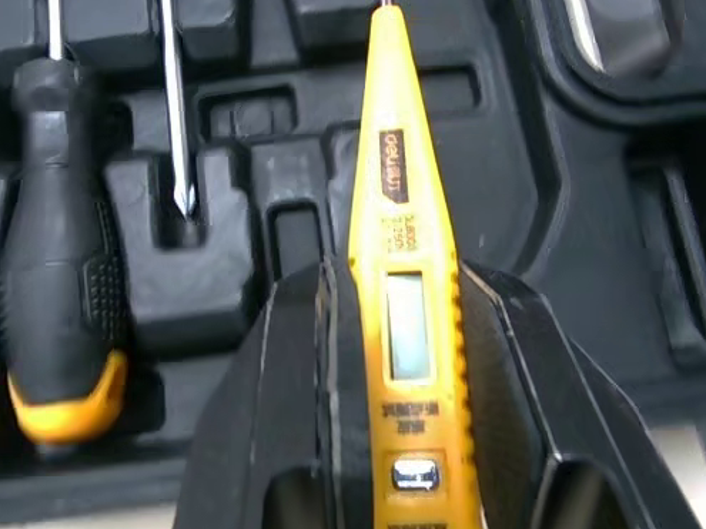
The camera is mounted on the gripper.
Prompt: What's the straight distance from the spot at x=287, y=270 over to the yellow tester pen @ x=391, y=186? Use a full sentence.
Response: The real-world distance between the spot at x=287, y=270 and the yellow tester pen @ x=391, y=186 is approximately 1.9 inches.

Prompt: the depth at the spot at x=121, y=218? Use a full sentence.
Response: The spot at x=121, y=218 sits 5.0 inches from the camera.

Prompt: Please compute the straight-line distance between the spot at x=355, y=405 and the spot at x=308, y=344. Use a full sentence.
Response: Measured in 3D, the distance from the spot at x=355, y=405 to the spot at x=308, y=344 is 0.4 inches.

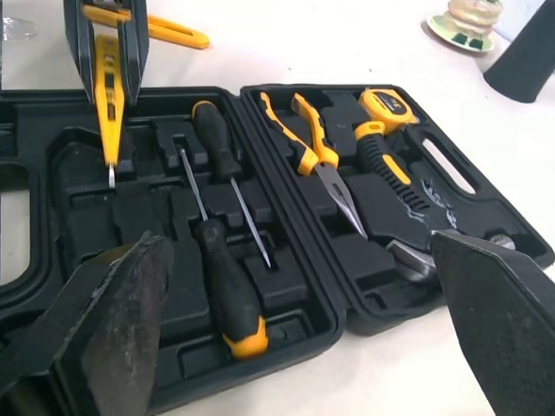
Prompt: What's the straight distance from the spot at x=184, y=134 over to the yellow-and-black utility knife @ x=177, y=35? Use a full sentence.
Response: The real-world distance between the spot at x=184, y=134 and the yellow-and-black utility knife @ x=177, y=35 is approximately 7.1 inches.

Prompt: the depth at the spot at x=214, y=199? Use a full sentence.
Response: The spot at x=214, y=199 sits 9.7 inches from the camera.

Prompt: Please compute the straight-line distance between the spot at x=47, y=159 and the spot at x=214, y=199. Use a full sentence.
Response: Measured in 3D, the distance from the spot at x=47, y=159 to the spot at x=214, y=199 is 4.2 inches.

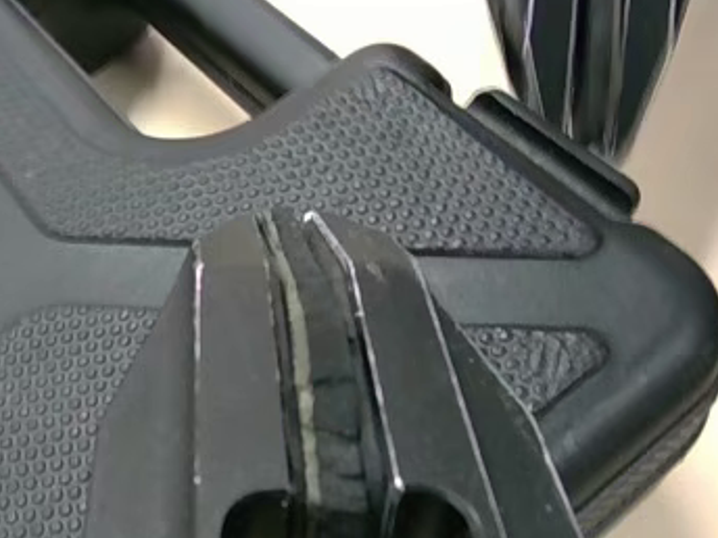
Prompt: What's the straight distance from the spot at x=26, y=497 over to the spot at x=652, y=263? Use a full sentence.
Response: The real-world distance between the spot at x=26, y=497 and the spot at x=652, y=263 is approximately 3.3 inches.

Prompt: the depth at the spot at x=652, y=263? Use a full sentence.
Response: The spot at x=652, y=263 sits 4.3 inches from the camera.

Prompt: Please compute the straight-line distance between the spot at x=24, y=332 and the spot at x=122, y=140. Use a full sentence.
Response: Measured in 3D, the distance from the spot at x=24, y=332 to the spot at x=122, y=140 is 1.4 inches.

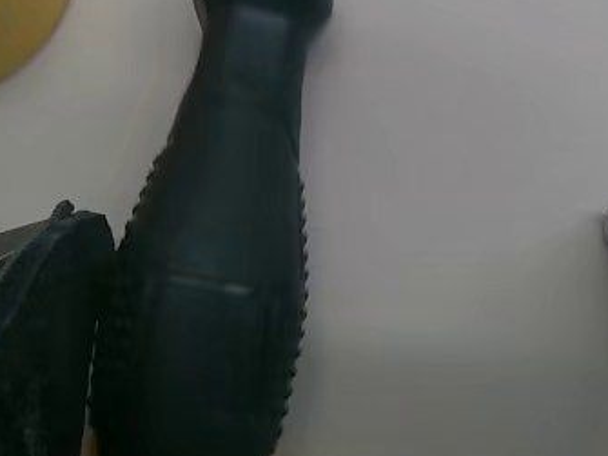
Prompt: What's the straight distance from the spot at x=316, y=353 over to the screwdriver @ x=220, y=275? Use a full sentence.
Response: The real-world distance between the spot at x=316, y=353 and the screwdriver @ x=220, y=275 is approximately 0.8 inches.

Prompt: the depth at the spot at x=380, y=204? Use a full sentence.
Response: The spot at x=380, y=204 sits 4.0 inches from the camera.

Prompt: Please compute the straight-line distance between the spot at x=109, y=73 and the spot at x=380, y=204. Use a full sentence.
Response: Measured in 3D, the distance from the spot at x=109, y=73 to the spot at x=380, y=204 is 1.8 inches.

